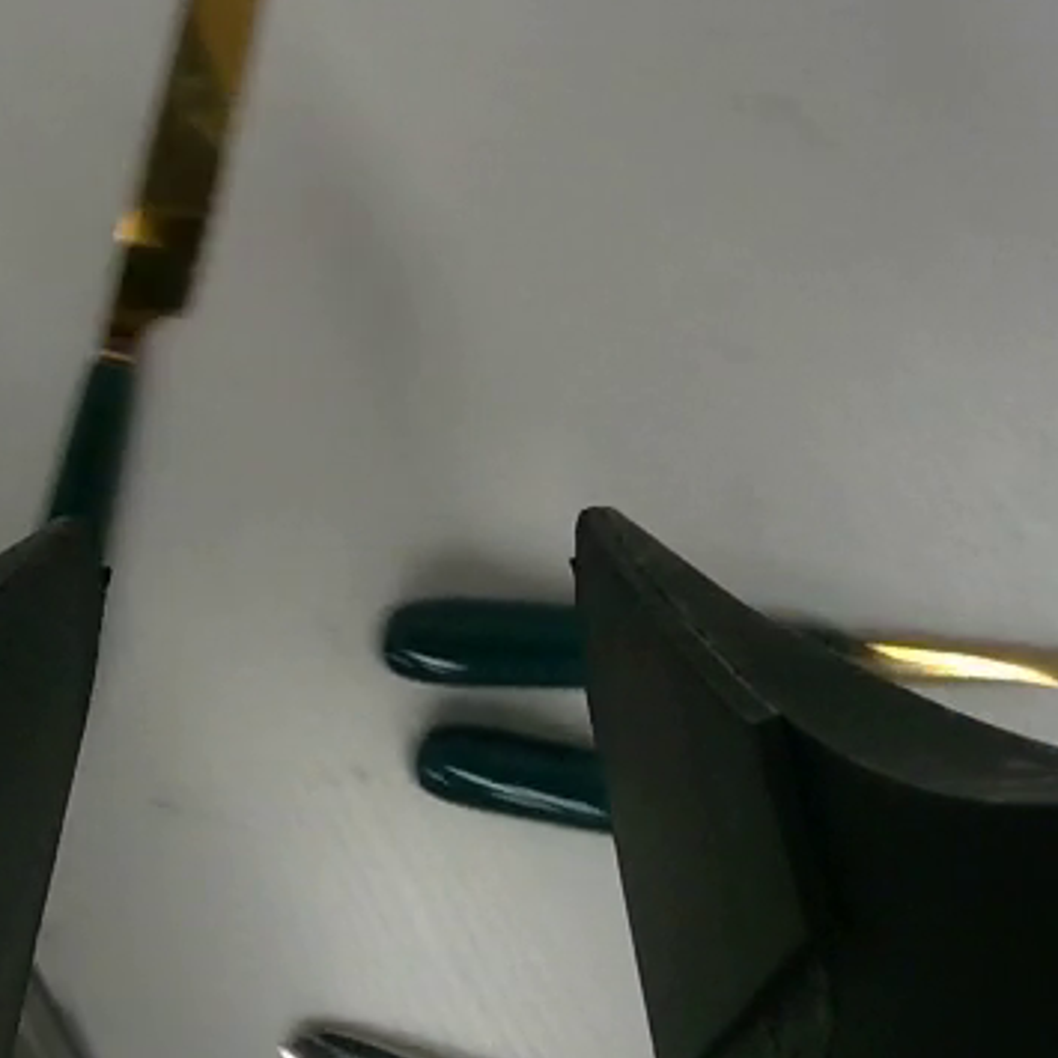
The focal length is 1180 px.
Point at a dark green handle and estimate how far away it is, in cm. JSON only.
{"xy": [481, 767], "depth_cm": 21.9}
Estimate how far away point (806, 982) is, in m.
0.069
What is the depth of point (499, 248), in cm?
22.5
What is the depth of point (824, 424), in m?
0.214
